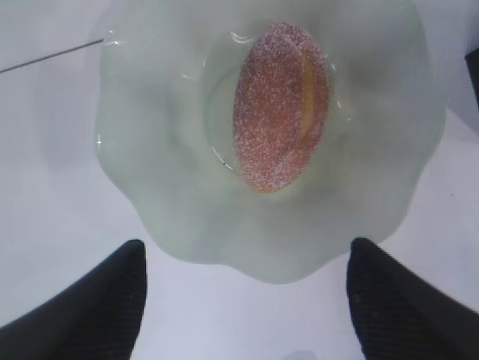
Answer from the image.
Is the sugared bread more than 30mm wide, edge to edge? -> Yep.
Length of the sugared bread in millimetres? -> 113mm.
What is the true 3D distance from the pale green wavy plate seen at column 150, row 172 to the sugared bread seen at column 281, row 105 in millimetres? -> 98mm.
